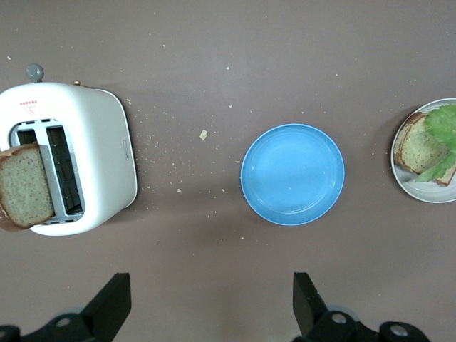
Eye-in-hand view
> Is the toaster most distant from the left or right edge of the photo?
Right.
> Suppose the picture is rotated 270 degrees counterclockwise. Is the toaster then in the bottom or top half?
Top.
